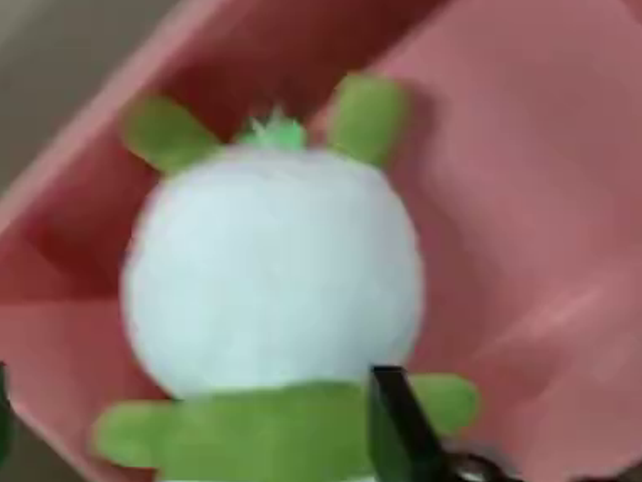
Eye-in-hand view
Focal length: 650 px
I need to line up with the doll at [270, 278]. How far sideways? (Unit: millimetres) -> 24 right
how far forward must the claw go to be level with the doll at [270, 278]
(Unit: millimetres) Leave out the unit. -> 83
